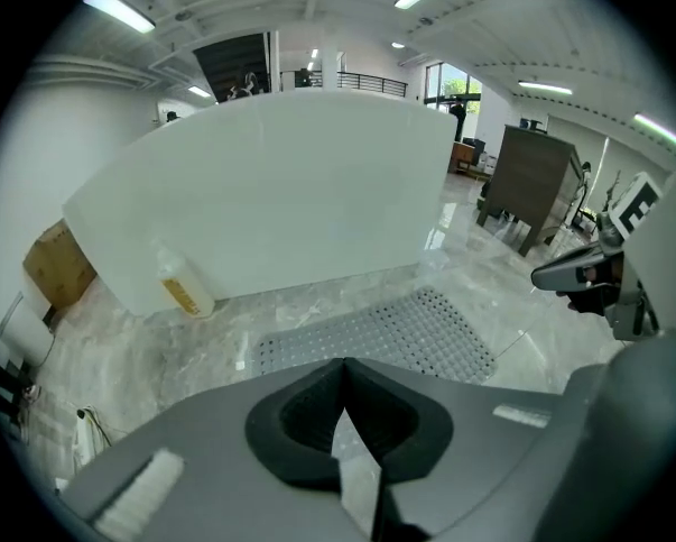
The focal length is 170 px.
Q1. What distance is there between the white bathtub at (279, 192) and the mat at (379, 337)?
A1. 47 centimetres.

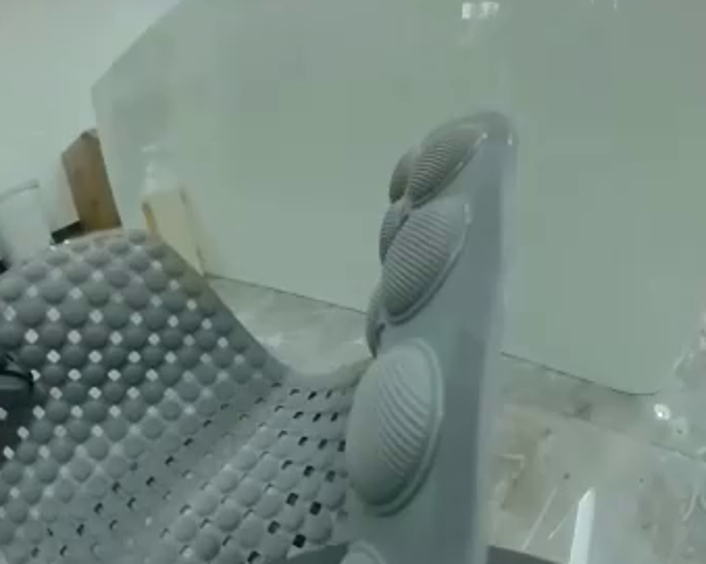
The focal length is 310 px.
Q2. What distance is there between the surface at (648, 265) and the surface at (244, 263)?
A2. 63 centimetres.

